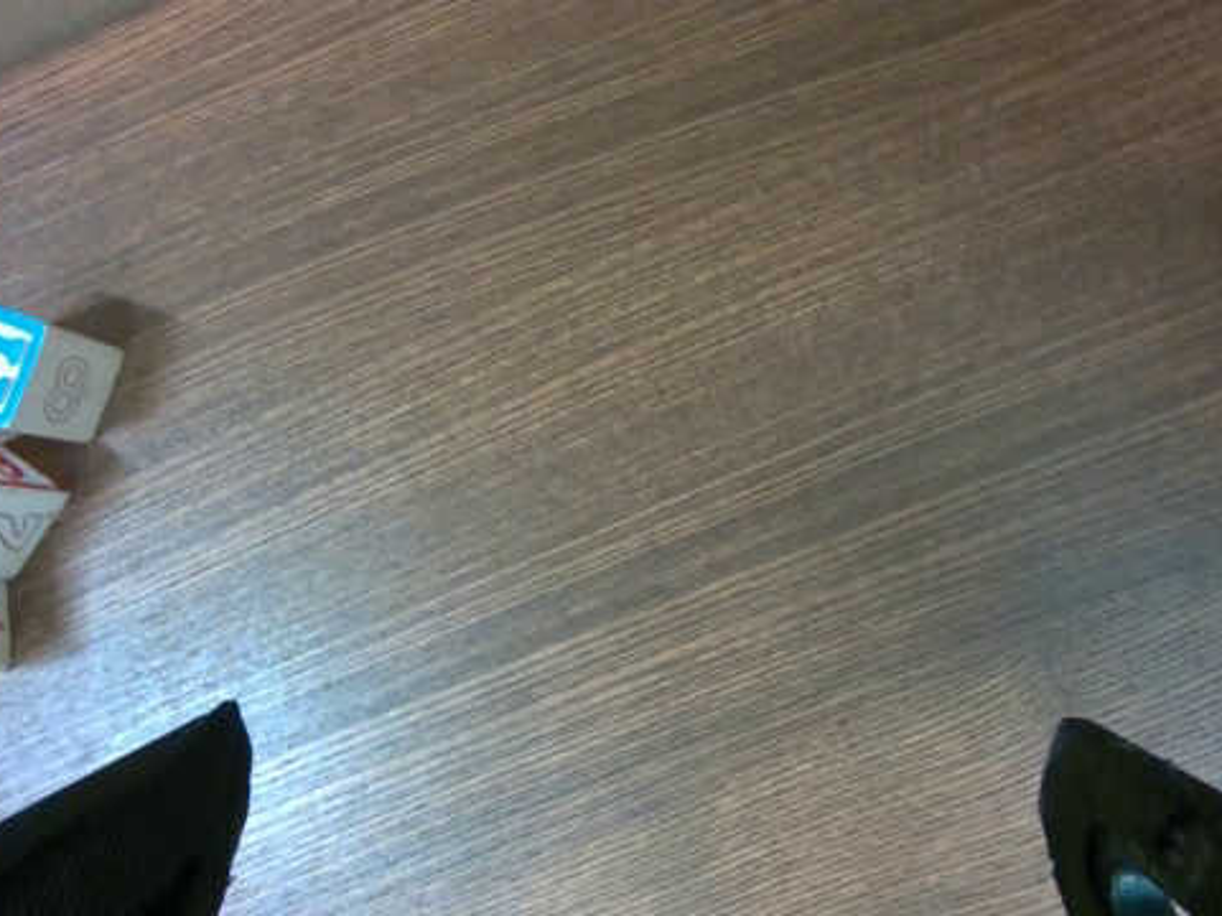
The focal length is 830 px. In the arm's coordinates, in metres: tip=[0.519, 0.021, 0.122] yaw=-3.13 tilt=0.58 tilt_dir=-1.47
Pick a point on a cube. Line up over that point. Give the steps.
Cube: at (19, 372)
Going straight down, the gripper lands at: (675, 655)
Offset right in the image ≈ -0.172 m
Offset up in the image ≈ 0.072 m
Image right, in the arm's axes = (cos(yaw), sin(yaw)) = (cos(-3.13), sin(-3.13)) = (-1.000, -0.012)
Image up, in the arm's axes = (-sin(yaw), cos(yaw)) = (0.012, -1.000)
Move = offset right * image right + offset up * image up = -0.172 * (-1.000, -0.012) + 0.072 * (0.012, -1.000) = (0.173, -0.070) m
Goal = tip + move = (0.519, 0.021) + (0.173, -0.070) = (0.692, -0.049) m
Distance to move = sqrt(0.173^2 + (-0.070)^2) = 0.187 m
Lined up already (within 0.02 m)? 0.187 >= 0.02, so no
